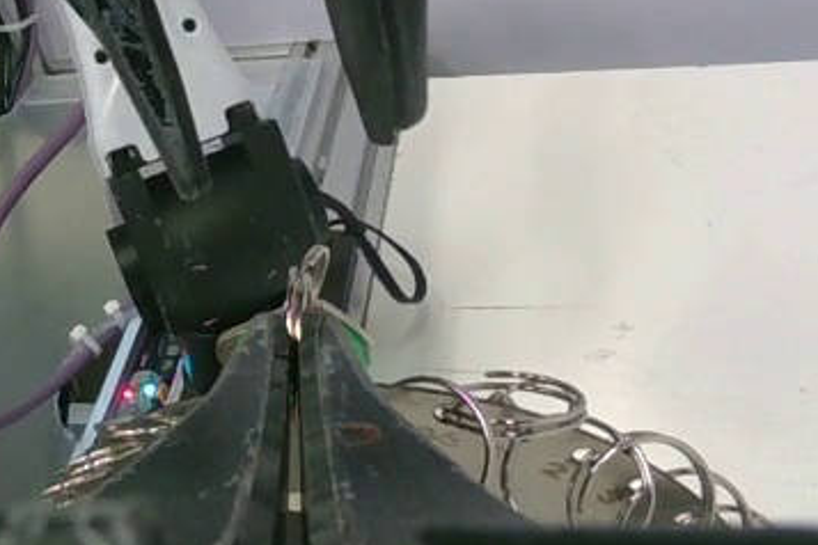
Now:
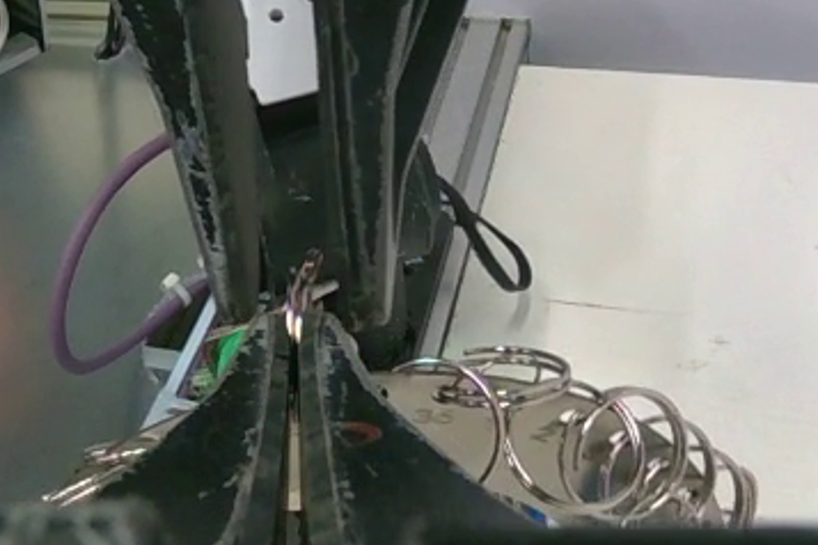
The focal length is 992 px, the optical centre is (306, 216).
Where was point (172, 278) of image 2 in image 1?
[80, 329]
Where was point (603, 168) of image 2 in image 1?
[498, 171]
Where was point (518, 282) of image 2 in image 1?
[414, 294]
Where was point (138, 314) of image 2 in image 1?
[48, 368]
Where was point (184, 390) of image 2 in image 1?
[101, 440]
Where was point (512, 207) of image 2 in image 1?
[413, 219]
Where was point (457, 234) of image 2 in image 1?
[356, 251]
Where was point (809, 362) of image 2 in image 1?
[712, 338]
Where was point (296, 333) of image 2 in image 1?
on the gripper
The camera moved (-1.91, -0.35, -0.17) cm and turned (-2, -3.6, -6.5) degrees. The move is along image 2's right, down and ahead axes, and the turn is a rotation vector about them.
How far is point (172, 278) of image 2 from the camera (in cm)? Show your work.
In image 1: (80, 329)
Lens distortion: small
Without the rotation = (80, 329) rotated by (2, 3.6, 6.5) degrees = (136, 271)
Parallax in x = 136 - 172 = -36 px
Pixels from centre = 136 - 306 = -170 px
Depth = (focal length * move right - pixels from centre * move ahead) / parallax = (992 * (-1.91) - (-170) * (-0.17)) / (-36) = (-1894.72 - 28.9) / (-36) = -1923.62 / (-36) = 53.4 cm
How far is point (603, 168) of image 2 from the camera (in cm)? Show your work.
In image 1: (498, 171)
Lens distortion: small
Without the rotation = (498, 171) rotated by (2, 3.6, 6.5) degrees = (570, 161)
Parallax in x = 570 - 603 = -33 px
Pixels from centre = 570 - 306 = 264 px
Depth = (focal length * move right - pixels from centre * move ahead) / parallax = (992 * (-1.91) - 264 * (-0.17)) / (-33) = (-1894.72 - (-44.88)) / (-33) = -1849.84 / (-33) = 56.1 cm
